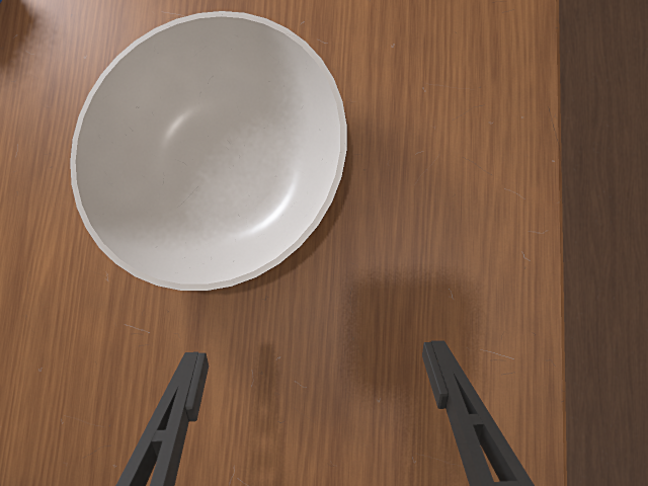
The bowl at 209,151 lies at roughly 26.0cm from the camera.
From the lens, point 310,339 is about 23.9cm away.
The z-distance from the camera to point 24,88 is 29.1cm.
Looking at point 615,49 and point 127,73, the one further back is point 615,49.
